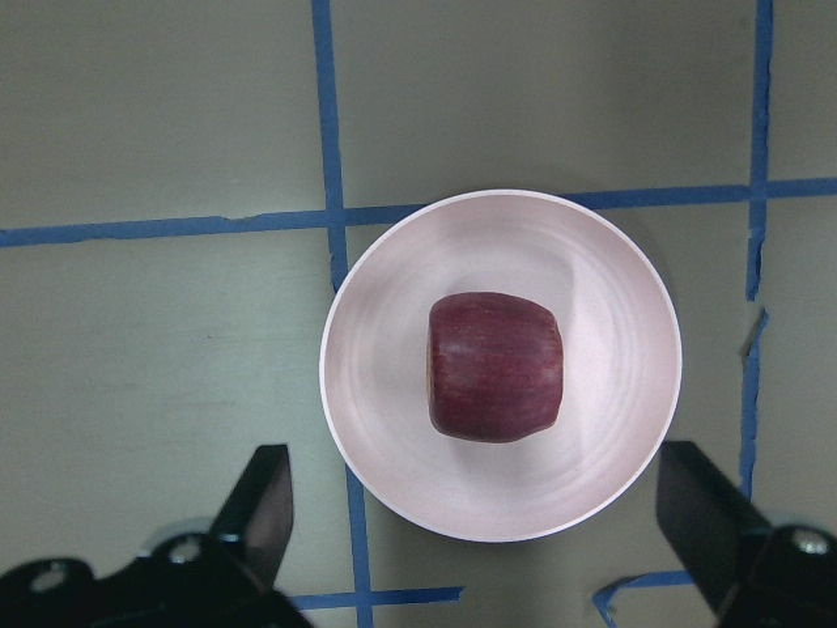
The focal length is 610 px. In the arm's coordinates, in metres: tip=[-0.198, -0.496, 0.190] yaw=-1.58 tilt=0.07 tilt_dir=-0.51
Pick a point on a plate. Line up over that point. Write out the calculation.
Plate: pixel (536, 247)
Where the gripper would land: (451, 356)
Gap right in the image ~ 0.052 m
Gap up in the image ~ 0.046 m
Image right, in the arm's axes = (cos(yaw), sin(yaw)) = (cos(-1.58), sin(-1.58)) = (-0.009, -1.000)
Image up, in the arm's axes = (-sin(yaw), cos(yaw)) = (1.000, -0.009)
Move = gap right * image right + gap up * image up = 0.052 * (-0.009, -1.000) + 0.046 * (1.000, -0.009) = (0.046, -0.052) m
New position = tip + move = (-0.198, -0.496) + (0.046, -0.052) = (-0.152, -0.548) m
Length of the move = sqrt(0.046**2 + (-0.052)**2) = 0.069 m
Already lined up (within 0.02 m)? 0.069 >= 0.02, so no
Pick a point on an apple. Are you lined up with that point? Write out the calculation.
Apple: pixel (495, 347)
Where the gripper would land: (451, 356)
Gap right in the image ~ 0.020 m
Gap up in the image ~ 0.004 m
Image right, in the arm's axes = (cos(yaw), sin(yaw)) = (cos(-1.58), sin(-1.58)) = (-0.009, -1.000)
Image up, in the arm's axes = (-sin(yaw), cos(yaw)) = (1.000, -0.009)
Move = gap right * image right + gap up * image up = 0.020 * (-0.009, -1.000) + 0.004 * (1.000, -0.009) = (0.004, -0.020) m
New position = tip + move = (-0.198, -0.496) + (0.004, -0.020) = (-0.194, -0.516) m
Length of the move = sqrt(0.004**2 + (-0.020)**2) = 0.02040 m
Lined up (within 0.02 m)? 0.02040 >= 0.02, so no
